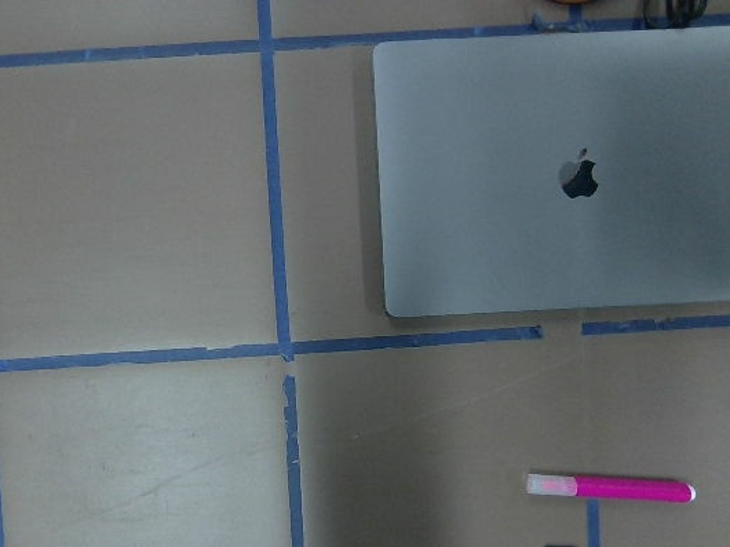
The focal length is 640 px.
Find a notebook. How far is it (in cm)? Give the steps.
Location: (554, 166)
Edges: (551, 35), (564, 307)
Size in pixels = √((564 - 551)² + (307 - 35)²) = 272 px
Real size ≈ 21.2 cm
Distance = focal length · real size / size in pixels = 640 · 21.2 / 272 = 49.9 cm
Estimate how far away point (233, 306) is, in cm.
50.9
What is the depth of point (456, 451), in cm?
51.5
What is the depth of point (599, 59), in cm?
49.6
